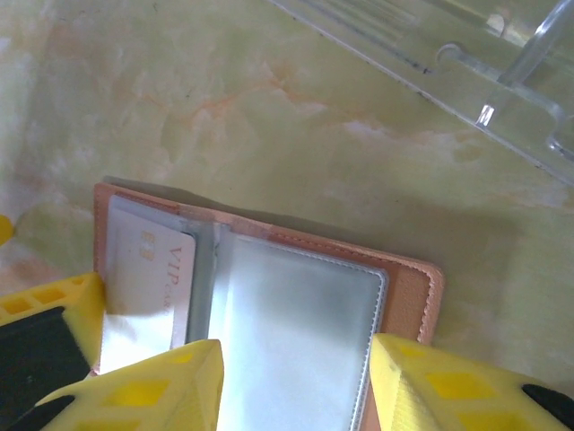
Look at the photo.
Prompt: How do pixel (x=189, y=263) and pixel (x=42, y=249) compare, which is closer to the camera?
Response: pixel (x=189, y=263)

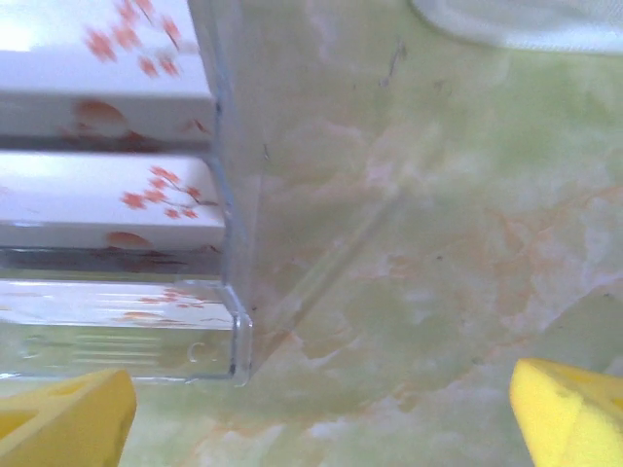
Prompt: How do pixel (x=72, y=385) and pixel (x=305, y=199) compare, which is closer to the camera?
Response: pixel (x=72, y=385)

